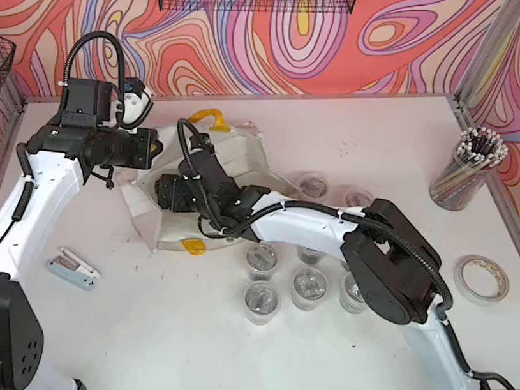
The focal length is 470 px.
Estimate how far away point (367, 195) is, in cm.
96.9
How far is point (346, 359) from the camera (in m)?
0.828
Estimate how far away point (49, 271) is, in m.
0.911
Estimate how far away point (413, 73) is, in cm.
121.9
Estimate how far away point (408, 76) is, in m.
1.227
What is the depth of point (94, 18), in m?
1.082
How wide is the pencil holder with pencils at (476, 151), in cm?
10.2
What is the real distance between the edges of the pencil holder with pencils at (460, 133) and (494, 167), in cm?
8.6
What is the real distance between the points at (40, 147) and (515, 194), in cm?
103.3
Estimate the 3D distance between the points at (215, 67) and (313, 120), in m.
0.292
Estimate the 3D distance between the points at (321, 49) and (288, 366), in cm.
71.9
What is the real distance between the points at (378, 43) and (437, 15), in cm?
14.1
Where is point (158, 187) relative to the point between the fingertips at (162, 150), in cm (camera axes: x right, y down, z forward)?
-0.8, 6.9, 1.1
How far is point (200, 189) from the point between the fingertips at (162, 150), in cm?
14.8
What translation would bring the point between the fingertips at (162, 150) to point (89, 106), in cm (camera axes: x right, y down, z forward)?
-7.6, -6.4, -19.9
